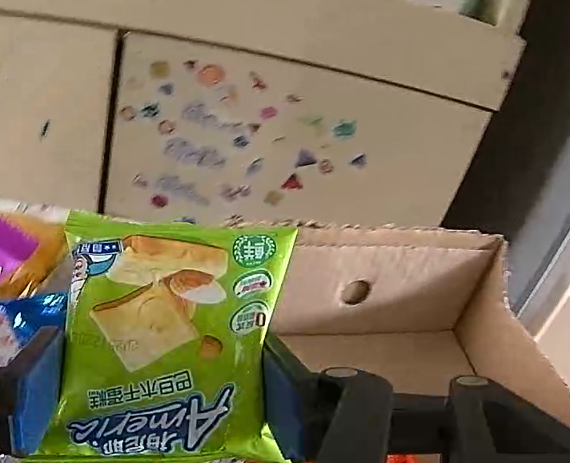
How long would a straight line from the carton at x=407, y=290 to the green pack at x=170, y=346 be?

about 10.9in

distance from camera to the carton at x=407, y=290?

about 15.0in

What distance separates the spot at pixel x=423, y=64 from the camera?

about 15.5in

At what distance from the camera does the green pack at x=170, y=346 appear?

about 4.9in

Compute the norm of the vector from the spot at pixel x=90, y=148 to the spot at pixel x=400, y=73.

about 8.9in

